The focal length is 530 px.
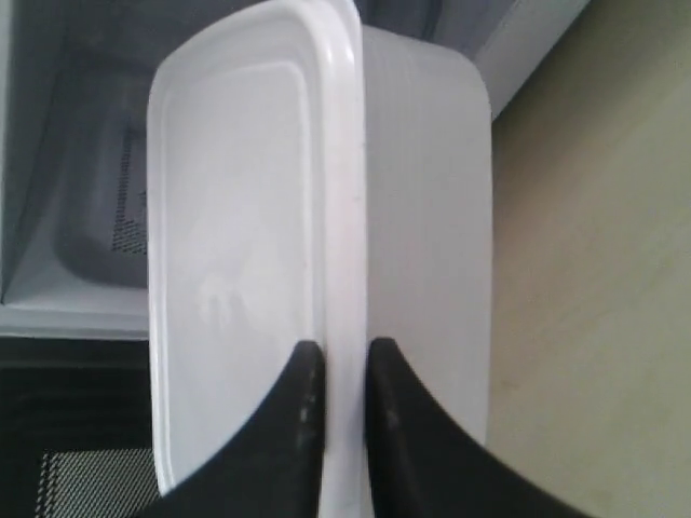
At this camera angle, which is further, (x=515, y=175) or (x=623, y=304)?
(x=515, y=175)

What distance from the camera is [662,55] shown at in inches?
8.19

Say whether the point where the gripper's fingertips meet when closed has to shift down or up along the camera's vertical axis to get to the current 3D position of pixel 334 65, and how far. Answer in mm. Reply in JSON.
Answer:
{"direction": "up", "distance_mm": 69}

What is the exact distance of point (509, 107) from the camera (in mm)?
281

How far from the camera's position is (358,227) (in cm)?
11.6

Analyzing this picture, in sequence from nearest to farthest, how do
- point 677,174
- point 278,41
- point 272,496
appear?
point 272,496
point 278,41
point 677,174

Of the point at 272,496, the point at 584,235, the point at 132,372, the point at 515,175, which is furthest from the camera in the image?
the point at 132,372

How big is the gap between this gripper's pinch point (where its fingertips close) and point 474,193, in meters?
0.08

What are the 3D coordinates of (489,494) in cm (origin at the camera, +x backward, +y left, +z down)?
(-6.3, -1.7, 3.0)

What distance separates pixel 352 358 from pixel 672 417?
0.451 ft

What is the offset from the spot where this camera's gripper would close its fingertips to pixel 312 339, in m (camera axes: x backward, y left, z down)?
(-0.010, 0.007, -0.007)

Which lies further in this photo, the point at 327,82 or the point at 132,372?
the point at 132,372

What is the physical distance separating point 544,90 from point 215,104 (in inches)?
6.59

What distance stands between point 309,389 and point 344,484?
0.116 feet

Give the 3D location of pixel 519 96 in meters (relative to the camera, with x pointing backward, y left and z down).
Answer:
(-0.275, -0.090, -0.072)

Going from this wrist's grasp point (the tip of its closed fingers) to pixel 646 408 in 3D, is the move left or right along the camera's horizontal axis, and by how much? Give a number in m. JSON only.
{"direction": "right", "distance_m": 0.110}

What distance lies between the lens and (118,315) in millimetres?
340

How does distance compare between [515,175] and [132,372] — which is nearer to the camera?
[515,175]

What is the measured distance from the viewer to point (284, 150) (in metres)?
0.14

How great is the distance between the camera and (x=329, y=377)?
0.385 ft

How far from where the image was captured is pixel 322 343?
0.397 feet

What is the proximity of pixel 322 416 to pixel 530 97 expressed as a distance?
0.715ft

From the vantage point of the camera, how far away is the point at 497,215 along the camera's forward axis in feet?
0.91

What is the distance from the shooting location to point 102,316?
336 mm

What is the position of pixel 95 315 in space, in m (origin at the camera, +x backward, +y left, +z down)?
(-0.334, 0.154, 0.049)

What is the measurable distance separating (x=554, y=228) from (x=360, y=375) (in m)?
0.16

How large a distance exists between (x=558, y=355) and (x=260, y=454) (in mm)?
191
